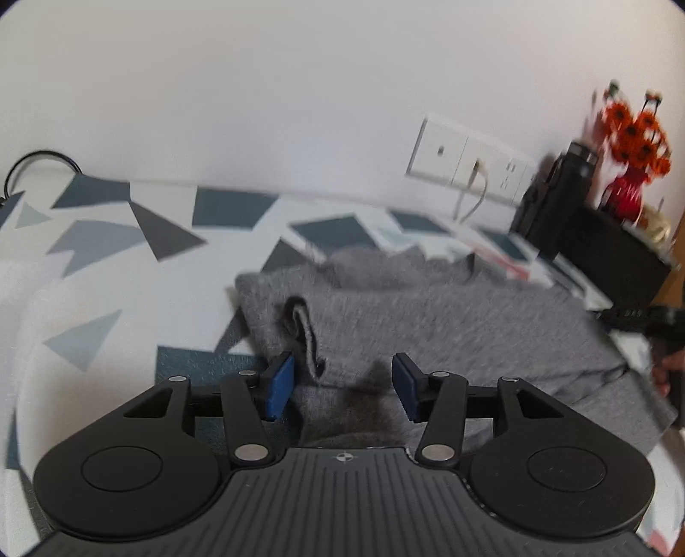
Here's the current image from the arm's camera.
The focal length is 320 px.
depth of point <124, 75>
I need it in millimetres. 254
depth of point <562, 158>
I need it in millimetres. 482
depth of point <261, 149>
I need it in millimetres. 380
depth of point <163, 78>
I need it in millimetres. 279
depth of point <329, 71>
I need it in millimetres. 344
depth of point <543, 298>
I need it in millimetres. 309
